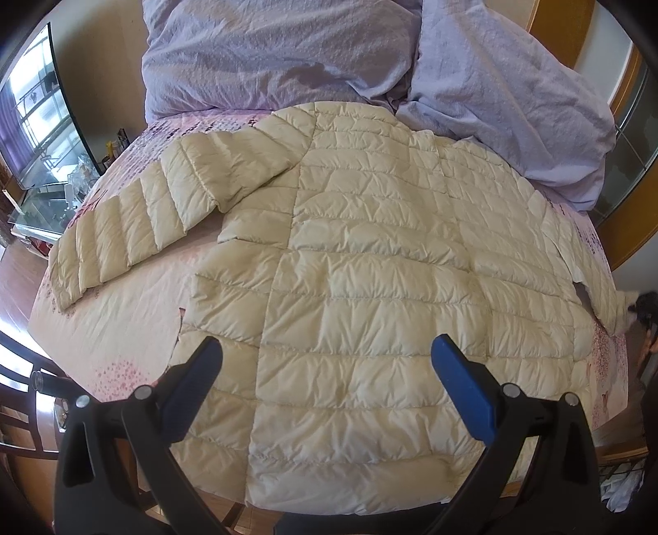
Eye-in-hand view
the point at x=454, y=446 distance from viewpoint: 16.1 cm
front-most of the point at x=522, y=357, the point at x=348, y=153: the point at x=522, y=357
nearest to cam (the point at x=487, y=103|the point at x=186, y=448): the point at x=186, y=448
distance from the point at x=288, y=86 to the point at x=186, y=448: 51.4 cm
